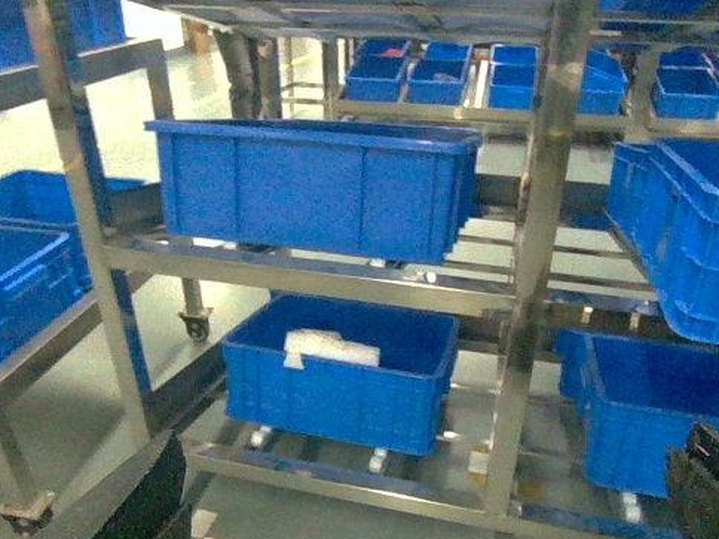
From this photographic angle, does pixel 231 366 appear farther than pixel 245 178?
Yes

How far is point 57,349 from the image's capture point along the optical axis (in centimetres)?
125.6

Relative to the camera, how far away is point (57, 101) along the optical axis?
85.3 cm

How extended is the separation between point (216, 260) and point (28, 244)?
72.6 centimetres

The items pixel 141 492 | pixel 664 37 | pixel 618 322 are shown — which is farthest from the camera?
pixel 664 37

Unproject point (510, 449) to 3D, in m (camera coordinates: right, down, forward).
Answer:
(0.230, 0.276, 0.898)

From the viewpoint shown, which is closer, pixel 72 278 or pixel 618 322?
pixel 618 322

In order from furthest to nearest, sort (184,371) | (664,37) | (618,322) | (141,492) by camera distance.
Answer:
(184,371) > (664,37) > (618,322) > (141,492)

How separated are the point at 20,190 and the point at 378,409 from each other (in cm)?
125.6

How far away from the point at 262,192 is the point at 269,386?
41.2 cm

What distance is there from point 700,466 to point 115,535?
86 mm

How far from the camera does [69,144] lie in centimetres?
87.5

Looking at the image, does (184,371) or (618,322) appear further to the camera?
(184,371)

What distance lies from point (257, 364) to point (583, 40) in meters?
0.77

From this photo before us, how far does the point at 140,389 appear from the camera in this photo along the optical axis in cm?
107.8

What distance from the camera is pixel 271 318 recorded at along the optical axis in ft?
4.35

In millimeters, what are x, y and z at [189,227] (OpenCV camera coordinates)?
(-265, -64, 952)

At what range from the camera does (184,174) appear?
0.93m

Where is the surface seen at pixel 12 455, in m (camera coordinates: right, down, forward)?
(-0.667, 0.359, 1.157)

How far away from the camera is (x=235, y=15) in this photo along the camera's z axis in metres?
1.11

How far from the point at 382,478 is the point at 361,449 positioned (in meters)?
0.23

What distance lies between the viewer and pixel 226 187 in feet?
3.00

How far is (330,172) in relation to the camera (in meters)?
0.86
